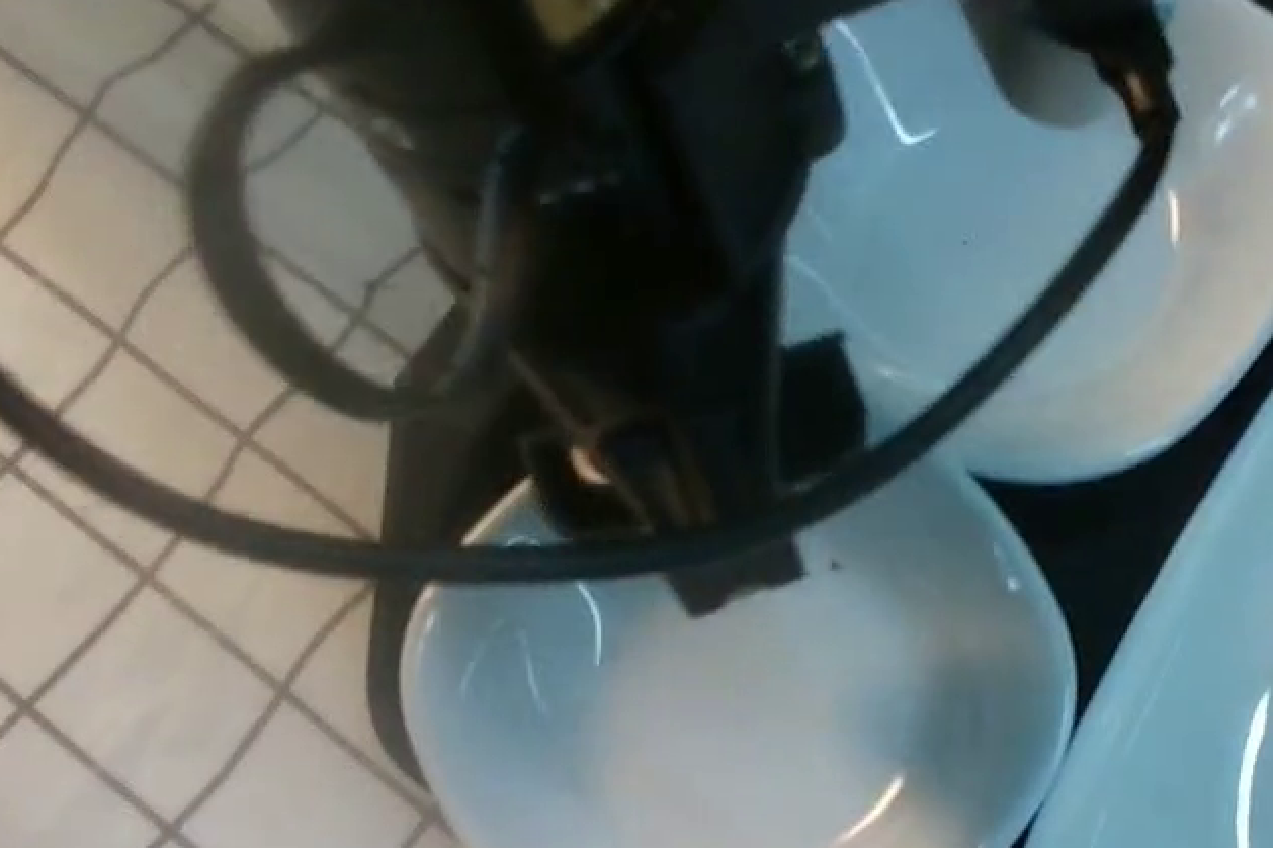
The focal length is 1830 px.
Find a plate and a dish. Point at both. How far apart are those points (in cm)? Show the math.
Plate: pixel (962, 189), depth ≈ 41.8 cm
Dish: pixel (737, 786), depth ≈ 38.9 cm
Difference across the image ≈ 14.2 cm
Depth difference = 41.8 - 38.9 = 2.9 cm
Straight-line distance = √(difference across the image² + depth difference²) = √(14.2² + 2.9²) = 14.5 cm
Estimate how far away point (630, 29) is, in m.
0.241
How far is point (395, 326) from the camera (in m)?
0.434
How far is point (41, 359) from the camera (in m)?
0.446
